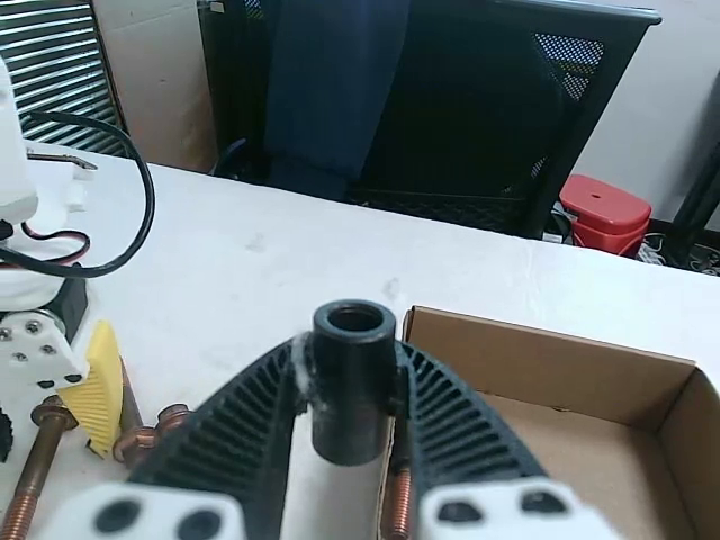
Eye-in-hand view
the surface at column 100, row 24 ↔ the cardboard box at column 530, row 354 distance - 133.4 cm
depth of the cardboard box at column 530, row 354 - 27.8 cm
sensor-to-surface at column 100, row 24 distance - 120.3 cm
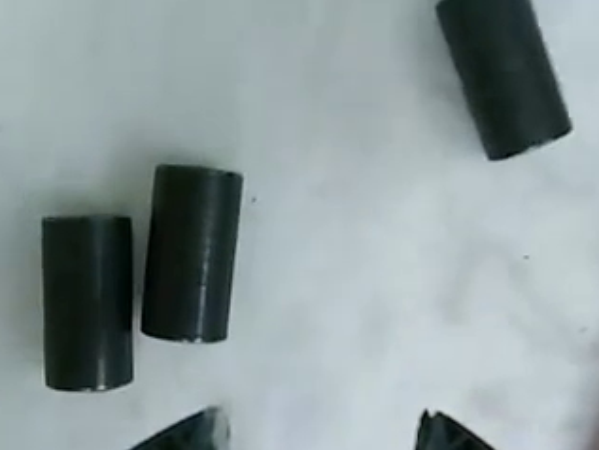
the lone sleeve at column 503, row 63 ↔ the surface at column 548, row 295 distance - 5.2 cm
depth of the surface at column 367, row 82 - 18.1 cm
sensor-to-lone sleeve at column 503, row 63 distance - 17.0 cm
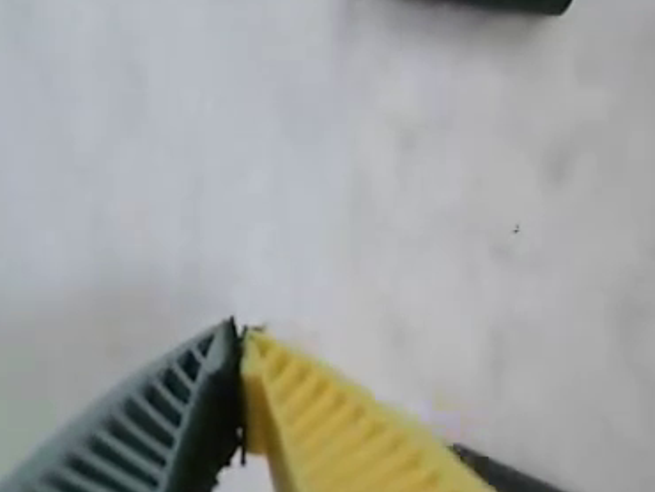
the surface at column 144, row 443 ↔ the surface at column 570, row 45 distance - 10.9 cm
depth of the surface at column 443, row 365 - 14.5 cm
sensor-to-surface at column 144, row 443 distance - 10.1 cm
